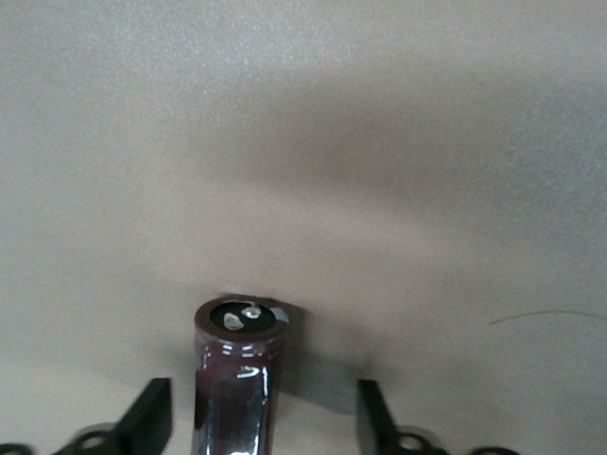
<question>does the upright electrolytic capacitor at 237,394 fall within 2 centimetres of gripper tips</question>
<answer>no</answer>
